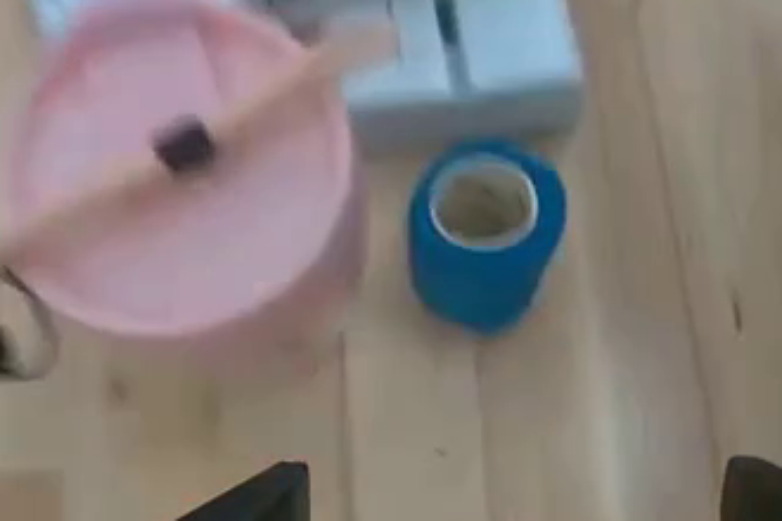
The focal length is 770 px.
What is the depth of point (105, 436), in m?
0.256
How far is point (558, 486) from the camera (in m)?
0.257
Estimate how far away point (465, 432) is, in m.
0.260
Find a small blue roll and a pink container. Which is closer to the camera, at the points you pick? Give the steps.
Small blue roll: at (486, 200), depth ≈ 22.4 cm
Pink container: at (219, 268), depth ≈ 17.5 cm
Comparison: 17.5 < 22.4
Closer: pink container
